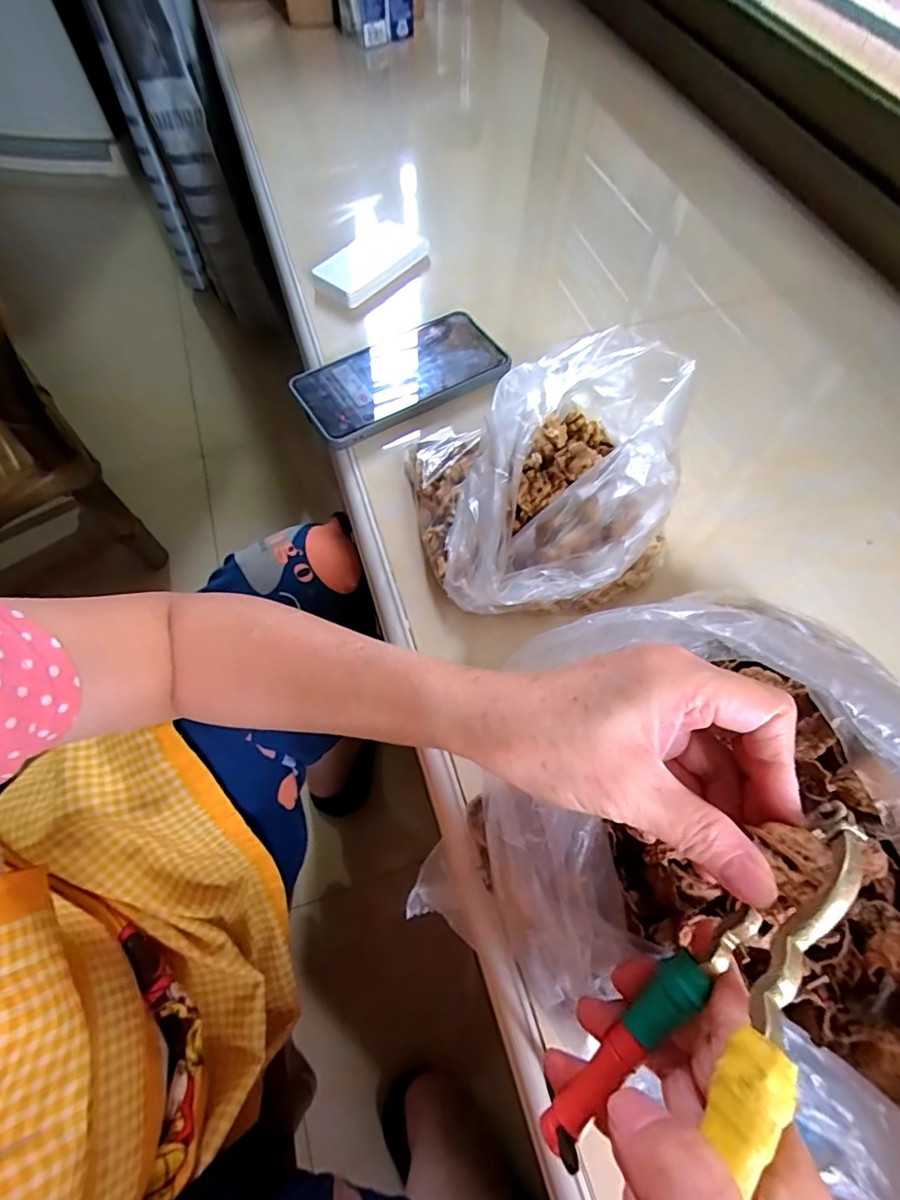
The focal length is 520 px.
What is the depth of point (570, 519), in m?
0.268
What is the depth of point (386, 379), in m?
0.396
